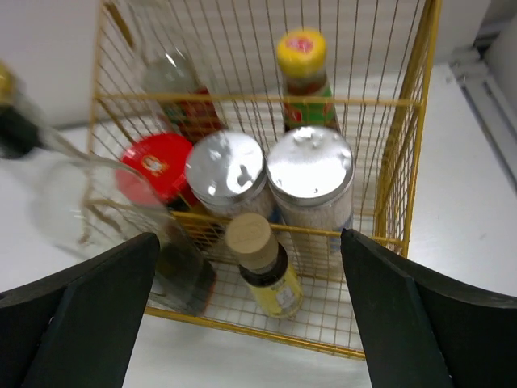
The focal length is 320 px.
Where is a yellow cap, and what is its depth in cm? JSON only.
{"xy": [302, 48], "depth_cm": 20.2}
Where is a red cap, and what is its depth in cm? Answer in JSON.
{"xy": [158, 157], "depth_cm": 25.1}
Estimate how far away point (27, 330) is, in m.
0.067
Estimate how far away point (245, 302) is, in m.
0.359
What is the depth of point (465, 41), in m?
0.494
